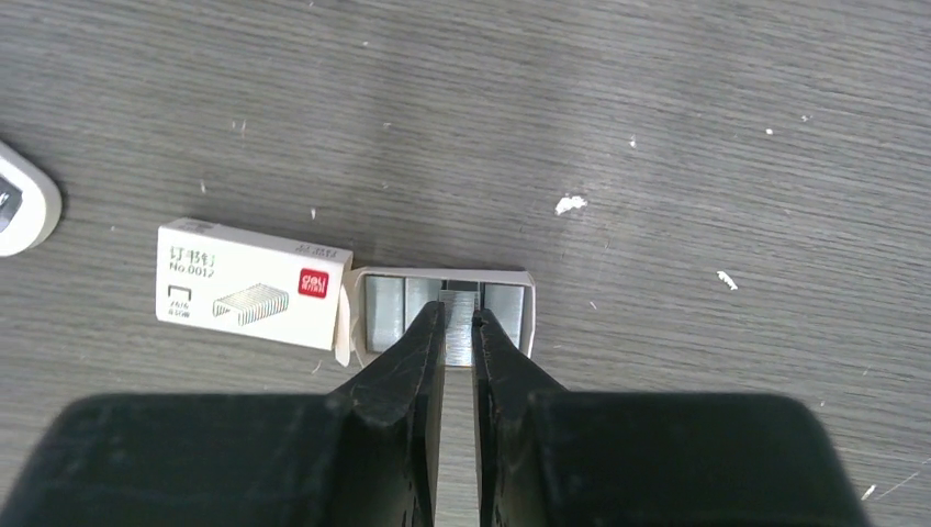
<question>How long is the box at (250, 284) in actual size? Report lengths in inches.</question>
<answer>2.1 in</answer>
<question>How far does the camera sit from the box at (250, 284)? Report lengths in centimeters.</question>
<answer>14.1 cm</answer>
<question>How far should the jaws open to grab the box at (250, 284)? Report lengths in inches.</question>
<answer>1.2 in</answer>
